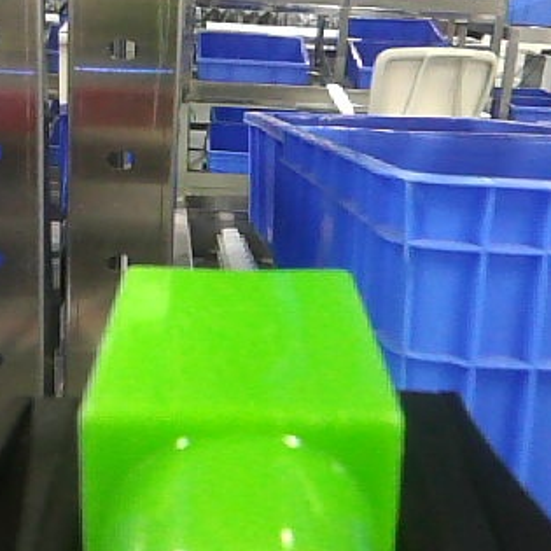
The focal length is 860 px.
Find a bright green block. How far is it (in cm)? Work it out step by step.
Pixel: (242, 422)
Edge pixels: (83, 465), (399, 465)
Size in the image = 399 - 83 = 316 px
Real size ~ 3.2 cm
Depth = focal length * real size / size in the image = 860 * 3.2 / 316 = 8.7 cm
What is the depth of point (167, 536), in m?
0.079
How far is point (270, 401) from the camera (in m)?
0.087
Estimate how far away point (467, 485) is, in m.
0.090
